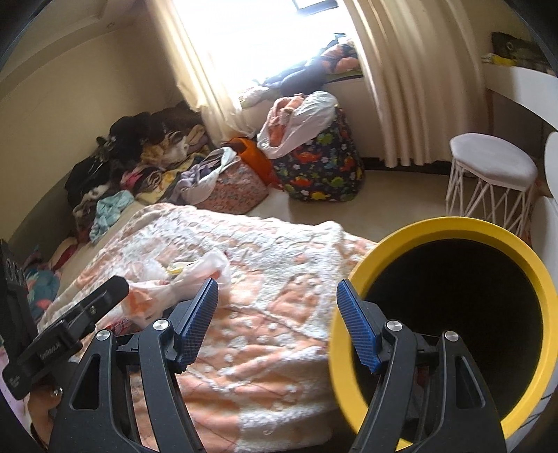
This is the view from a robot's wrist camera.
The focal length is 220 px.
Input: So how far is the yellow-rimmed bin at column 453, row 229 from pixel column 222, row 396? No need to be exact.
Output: 31 cm
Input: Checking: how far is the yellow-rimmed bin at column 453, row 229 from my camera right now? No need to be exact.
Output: 19 cm
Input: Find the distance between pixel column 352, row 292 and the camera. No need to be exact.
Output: 10 cm
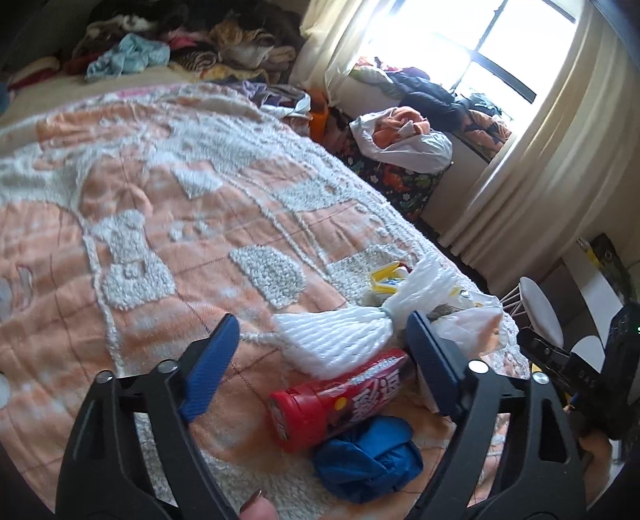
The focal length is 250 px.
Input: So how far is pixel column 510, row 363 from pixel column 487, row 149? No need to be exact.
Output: 127 cm
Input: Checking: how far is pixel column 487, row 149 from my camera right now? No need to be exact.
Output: 104 cm
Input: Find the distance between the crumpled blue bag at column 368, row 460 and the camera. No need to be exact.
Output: 9 cm
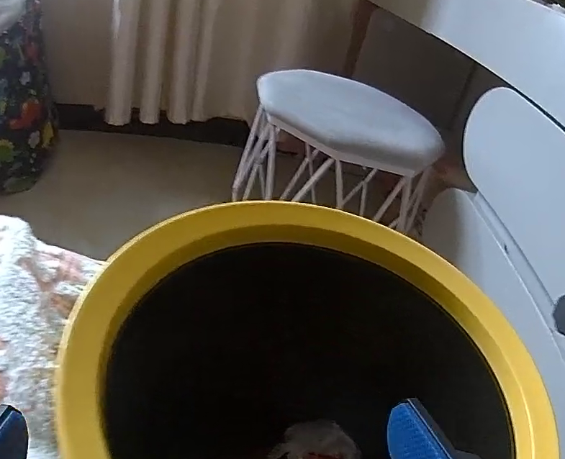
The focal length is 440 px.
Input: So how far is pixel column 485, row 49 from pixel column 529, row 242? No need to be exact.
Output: 33 cm
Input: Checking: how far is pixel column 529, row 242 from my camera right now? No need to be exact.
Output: 53 cm
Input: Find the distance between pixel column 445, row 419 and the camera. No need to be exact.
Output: 28 cm
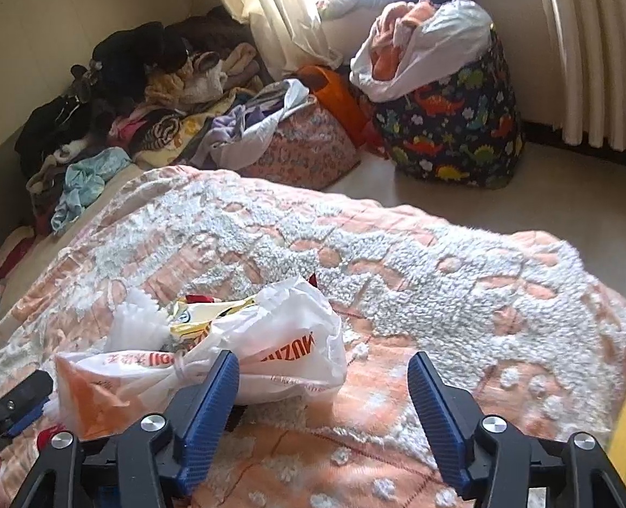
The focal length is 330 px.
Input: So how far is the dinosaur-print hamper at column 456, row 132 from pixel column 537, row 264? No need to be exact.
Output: 83 cm
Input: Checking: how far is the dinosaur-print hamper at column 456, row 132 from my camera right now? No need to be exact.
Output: 87 cm
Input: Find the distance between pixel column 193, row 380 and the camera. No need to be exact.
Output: 15 cm
